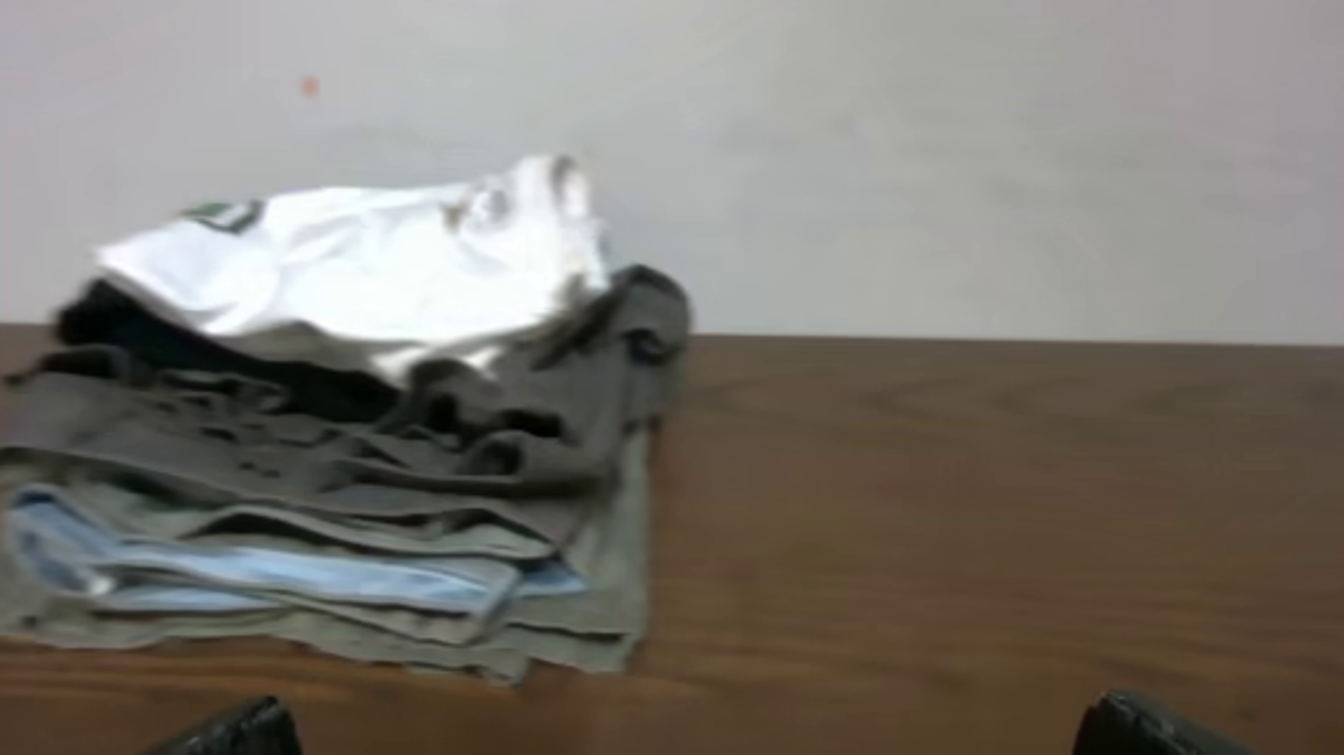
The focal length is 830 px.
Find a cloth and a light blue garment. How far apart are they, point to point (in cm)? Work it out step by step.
Cloth: at (344, 278), depth ≈ 35.9 cm
Light blue garment: at (141, 573), depth ≈ 31.1 cm
Gap across the image ≈ 13.5 cm
Depth gap = 35.9 − 31.1 = 4.8 cm
Total distance = √(gap across the image² + depth gap²) = √(13.5² + 4.8²) = 14.3 cm
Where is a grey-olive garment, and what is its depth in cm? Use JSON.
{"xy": [575, 631], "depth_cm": 32.3}
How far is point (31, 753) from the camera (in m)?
0.280
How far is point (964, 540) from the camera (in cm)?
41.7
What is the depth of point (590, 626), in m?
0.326
